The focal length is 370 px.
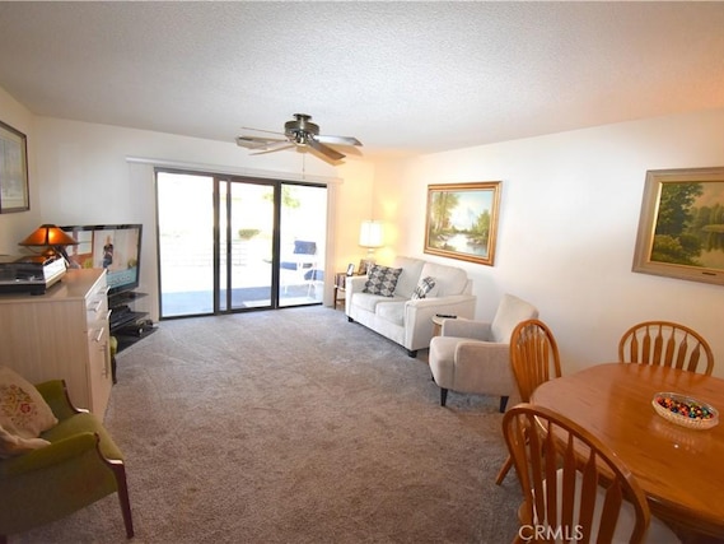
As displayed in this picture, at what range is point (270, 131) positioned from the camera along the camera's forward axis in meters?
3.59

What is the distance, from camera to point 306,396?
3075 mm

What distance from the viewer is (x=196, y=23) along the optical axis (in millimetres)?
1766

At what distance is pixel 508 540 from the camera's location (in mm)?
1821

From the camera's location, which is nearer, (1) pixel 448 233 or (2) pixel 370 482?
(2) pixel 370 482

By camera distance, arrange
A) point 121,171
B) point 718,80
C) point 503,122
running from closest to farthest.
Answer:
point 718,80, point 503,122, point 121,171

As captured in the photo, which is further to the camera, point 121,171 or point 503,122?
point 121,171

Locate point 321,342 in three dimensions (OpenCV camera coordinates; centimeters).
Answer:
(-47, 81, 433)

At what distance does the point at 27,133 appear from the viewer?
11.7 ft

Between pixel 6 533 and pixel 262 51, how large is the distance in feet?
8.18

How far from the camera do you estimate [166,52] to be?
82.5 inches

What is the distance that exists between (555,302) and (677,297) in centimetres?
96

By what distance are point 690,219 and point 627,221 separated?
0.40 meters

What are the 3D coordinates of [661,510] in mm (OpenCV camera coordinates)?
(904, 720, 1146)

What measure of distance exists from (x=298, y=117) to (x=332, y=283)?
3.43 m

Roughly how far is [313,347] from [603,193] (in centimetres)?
316

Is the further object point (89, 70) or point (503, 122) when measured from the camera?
point (503, 122)

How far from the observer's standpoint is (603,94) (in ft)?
8.17

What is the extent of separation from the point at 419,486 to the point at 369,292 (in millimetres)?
3058

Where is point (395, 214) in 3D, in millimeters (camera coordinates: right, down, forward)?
(506, -882, 5774)

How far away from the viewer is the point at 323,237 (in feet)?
19.4

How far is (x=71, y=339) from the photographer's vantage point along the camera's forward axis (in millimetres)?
2169

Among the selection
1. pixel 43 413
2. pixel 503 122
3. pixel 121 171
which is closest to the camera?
pixel 43 413
